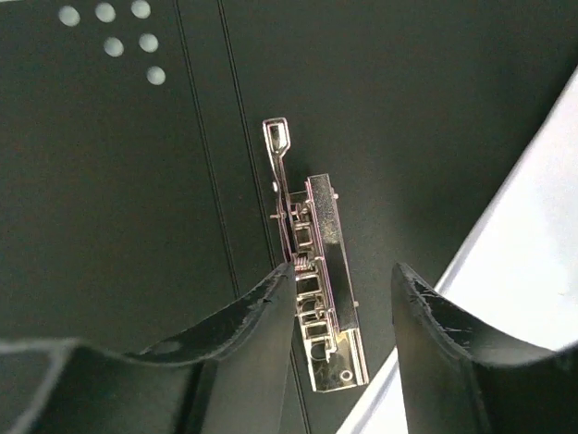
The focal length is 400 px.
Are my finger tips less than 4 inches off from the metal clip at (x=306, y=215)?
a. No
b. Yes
b.
